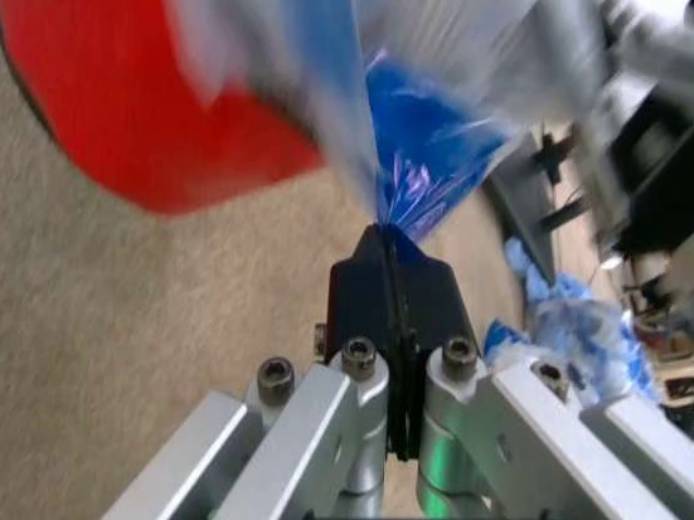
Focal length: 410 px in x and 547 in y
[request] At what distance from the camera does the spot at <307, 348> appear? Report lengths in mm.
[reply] 517
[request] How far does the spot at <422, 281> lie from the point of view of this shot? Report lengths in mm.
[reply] 120
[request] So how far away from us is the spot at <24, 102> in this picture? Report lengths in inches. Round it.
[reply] 13
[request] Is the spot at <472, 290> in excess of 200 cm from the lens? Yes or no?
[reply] no
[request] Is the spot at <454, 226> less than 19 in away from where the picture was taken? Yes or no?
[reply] no
